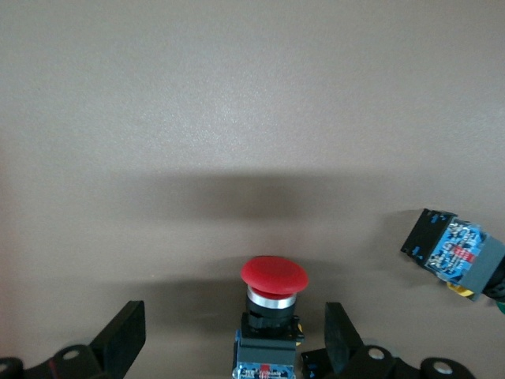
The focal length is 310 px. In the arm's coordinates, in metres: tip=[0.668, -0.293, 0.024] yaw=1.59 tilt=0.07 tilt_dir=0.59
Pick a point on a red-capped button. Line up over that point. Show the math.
Red-capped button: pixel (272, 297)
Where the gripper would land: (237, 281)
Offset right in the image ≈ 0.021 m
Offset up in the image ≈ 0.002 m
Image right, in the arm's axes = (cos(yaw), sin(yaw)) = (cos(1.59), sin(1.59)) = (-0.019, 1.000)
Image up, in the arm's axes = (-sin(yaw), cos(yaw)) = (-1.000, -0.019)
Move = offset right × image right + offset up × image up = 0.021 × (-0.019, 1.000) + 0.002 × (-1.000, -0.019) = (-0.002, 0.021) m
Target = tip + move = (0.668, -0.293) + (-0.002, 0.021) = (0.666, -0.272) m
Length of the move = √((-0.002)² + 0.021²) = 0.021 m
Lined up before moving (within 0.02 m)? 0.021 ≥ 0.02, so no
